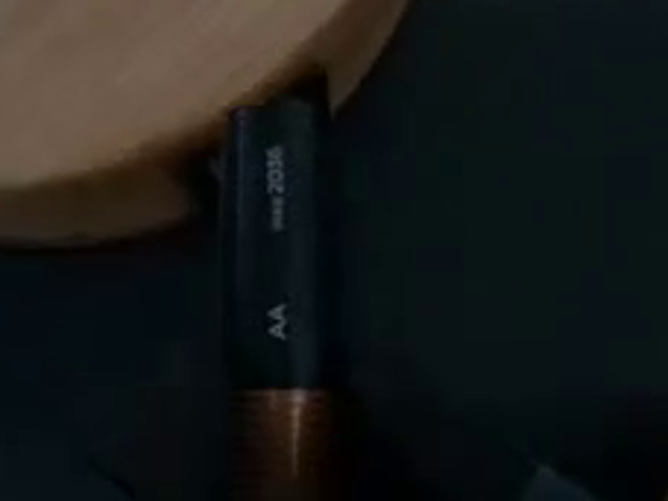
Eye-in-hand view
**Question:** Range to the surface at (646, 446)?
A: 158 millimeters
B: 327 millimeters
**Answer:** A

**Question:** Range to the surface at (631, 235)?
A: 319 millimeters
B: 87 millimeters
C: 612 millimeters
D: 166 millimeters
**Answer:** D

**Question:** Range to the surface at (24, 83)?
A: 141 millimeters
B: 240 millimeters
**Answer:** A

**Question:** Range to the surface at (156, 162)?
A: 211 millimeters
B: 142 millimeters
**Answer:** B

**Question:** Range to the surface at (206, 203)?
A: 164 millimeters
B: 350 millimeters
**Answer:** A

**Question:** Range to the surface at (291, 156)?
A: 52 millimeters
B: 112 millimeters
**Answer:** B

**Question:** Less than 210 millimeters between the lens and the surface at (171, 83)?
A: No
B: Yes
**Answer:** B

